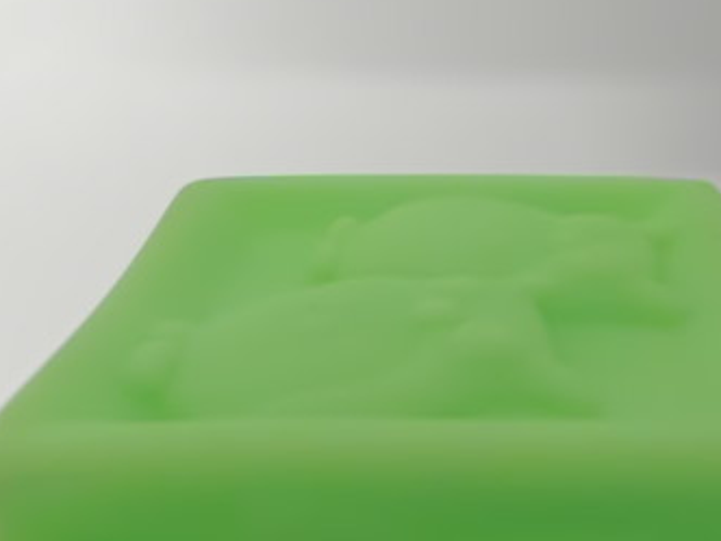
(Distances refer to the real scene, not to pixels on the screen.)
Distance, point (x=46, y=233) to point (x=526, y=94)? About 4.4 in.
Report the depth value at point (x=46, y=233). About 10.0 in.
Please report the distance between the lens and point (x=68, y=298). About 10.2 in.
